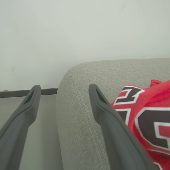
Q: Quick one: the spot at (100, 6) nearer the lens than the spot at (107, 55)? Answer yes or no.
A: yes
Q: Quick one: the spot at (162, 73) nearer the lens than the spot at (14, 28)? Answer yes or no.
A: yes
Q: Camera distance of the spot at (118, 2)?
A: 598 mm
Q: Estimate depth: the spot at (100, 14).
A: 604 mm
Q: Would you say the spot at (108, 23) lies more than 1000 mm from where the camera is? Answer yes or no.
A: no
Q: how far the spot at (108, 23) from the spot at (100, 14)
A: 61 mm
